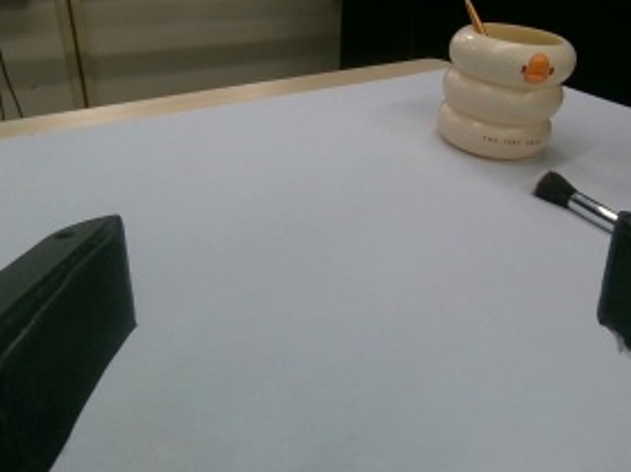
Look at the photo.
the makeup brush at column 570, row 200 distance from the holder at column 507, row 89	4.0 inches
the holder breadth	3.8 inches
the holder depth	15.5 inches
